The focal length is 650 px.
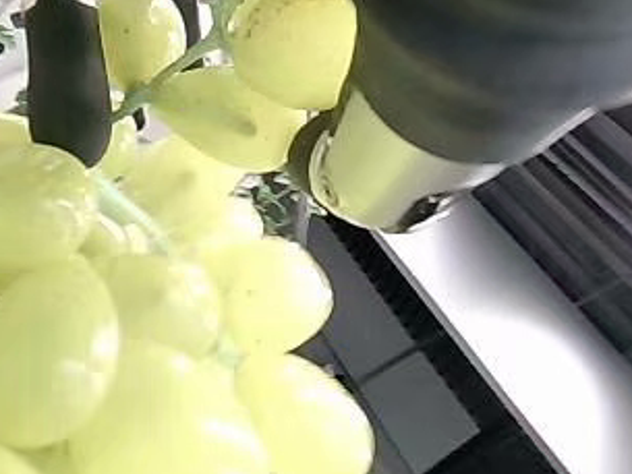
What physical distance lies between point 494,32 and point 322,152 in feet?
0.150

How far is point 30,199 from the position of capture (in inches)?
3.86

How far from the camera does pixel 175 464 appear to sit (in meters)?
0.099

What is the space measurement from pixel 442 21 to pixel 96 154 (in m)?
0.081

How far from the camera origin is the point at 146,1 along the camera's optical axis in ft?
0.440

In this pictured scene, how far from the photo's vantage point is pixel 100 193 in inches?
4.38

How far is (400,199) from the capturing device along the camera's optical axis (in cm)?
10.0

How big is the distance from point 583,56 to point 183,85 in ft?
0.264

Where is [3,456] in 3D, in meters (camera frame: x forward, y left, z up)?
(0.090, 0.043, -0.030)

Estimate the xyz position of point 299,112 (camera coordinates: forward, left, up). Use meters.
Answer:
(0.121, 0.003, 0.024)

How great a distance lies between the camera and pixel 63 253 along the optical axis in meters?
0.102

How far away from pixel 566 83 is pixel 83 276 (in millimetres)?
75

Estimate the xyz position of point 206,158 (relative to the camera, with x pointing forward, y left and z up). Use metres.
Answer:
(0.140, 0.024, 0.017)

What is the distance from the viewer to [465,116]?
0.077m

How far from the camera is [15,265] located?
0.099 meters

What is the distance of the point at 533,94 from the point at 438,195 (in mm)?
30

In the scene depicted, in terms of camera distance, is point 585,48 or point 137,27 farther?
point 137,27

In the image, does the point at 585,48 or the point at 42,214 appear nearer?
the point at 585,48

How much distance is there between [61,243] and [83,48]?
0.143 feet

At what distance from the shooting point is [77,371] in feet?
0.310
